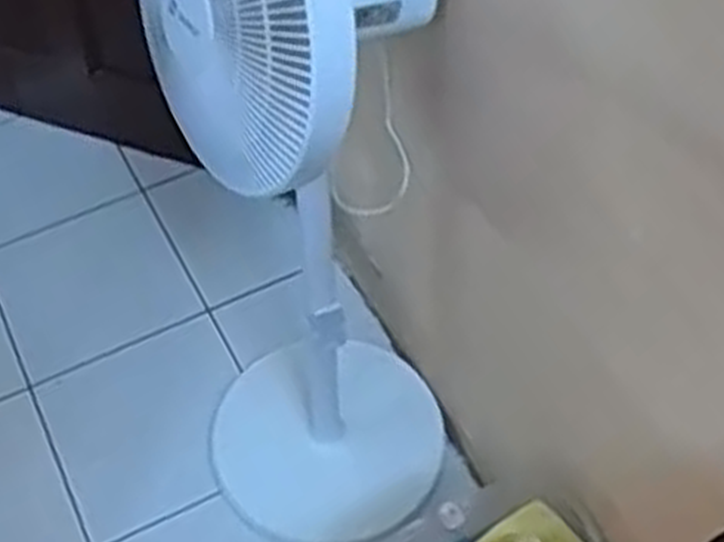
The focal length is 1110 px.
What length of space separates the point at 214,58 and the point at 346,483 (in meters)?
0.842

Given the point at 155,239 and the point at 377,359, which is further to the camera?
the point at 155,239

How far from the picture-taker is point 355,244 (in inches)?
67.25

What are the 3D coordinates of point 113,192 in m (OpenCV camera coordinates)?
(-0.452, -0.142, 1.986)

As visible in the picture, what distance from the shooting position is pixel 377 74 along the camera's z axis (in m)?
1.279

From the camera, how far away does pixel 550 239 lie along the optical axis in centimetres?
125.0

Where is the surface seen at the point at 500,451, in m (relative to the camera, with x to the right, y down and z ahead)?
(0.164, 0.214, 1.359)

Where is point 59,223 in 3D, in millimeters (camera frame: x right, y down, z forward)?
(-547, -85, 1979)

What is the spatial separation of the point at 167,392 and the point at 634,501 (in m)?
0.801

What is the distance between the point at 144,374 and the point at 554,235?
78.8 centimetres

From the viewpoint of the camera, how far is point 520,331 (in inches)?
51.08

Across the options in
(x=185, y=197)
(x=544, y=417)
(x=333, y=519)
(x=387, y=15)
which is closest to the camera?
(x=387, y=15)

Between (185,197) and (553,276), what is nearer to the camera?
(553,276)

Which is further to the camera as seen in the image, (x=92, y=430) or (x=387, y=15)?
(x=92, y=430)

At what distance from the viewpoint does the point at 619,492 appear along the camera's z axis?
1206 mm

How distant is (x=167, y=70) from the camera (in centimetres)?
101.3

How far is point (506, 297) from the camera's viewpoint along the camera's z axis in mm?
1301

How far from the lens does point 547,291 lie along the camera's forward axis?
1256mm

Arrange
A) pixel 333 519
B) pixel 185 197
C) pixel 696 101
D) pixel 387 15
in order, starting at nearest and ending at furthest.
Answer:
1. pixel 387 15
2. pixel 696 101
3. pixel 333 519
4. pixel 185 197

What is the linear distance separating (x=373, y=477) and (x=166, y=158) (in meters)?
0.717

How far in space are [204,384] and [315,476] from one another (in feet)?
0.800

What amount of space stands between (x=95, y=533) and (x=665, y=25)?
3.528ft

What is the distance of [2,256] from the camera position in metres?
1.954
